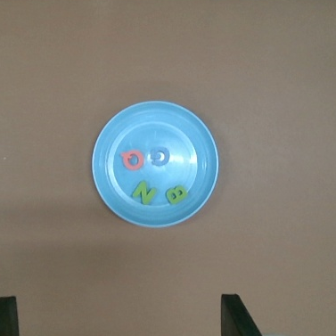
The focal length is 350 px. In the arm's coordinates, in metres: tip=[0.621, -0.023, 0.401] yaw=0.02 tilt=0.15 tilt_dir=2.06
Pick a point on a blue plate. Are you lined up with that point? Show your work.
Blue plate: at (155, 163)
Spot straight below the gripper: (149, 216)
Gap right in the image ≈ 0.010 m
Gap up in the image ≈ 0.086 m
Image right, in the arm's axes = (cos(yaw), sin(yaw)) = (cos(0.02), sin(0.02)) = (1.000, 0.020)
Image up, in the arm's axes = (-sin(yaw), cos(yaw)) = (-0.020, 1.000)
Move = gap right · image right + gap up · image up = 0.010 · (1.000, 0.020) + 0.086 · (-0.020, 1.000) = (0.008, 0.086) m
Goal = tip + move = (0.621, -0.023) + (0.008, 0.086) = (0.629, 0.063) m
Length of the move = √(0.008² + 0.086²) = 0.086 m
Lined up (within 0.02 m)? 0.086 ≥ 0.02, so no
